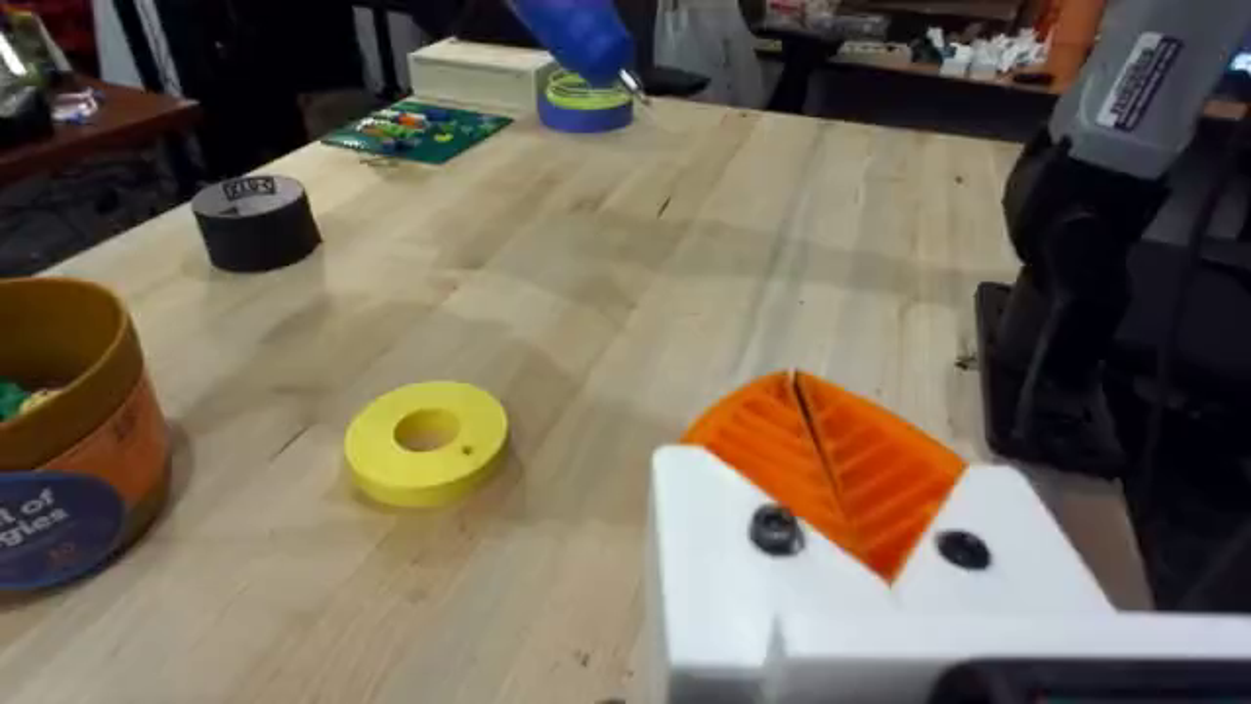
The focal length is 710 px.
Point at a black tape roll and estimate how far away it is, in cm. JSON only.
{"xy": [255, 214], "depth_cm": 55.8}
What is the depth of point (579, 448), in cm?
41.5
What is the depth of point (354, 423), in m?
0.406
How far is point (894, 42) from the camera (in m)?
1.785
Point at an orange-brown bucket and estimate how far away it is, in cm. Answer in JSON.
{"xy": [85, 446], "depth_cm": 30.7}
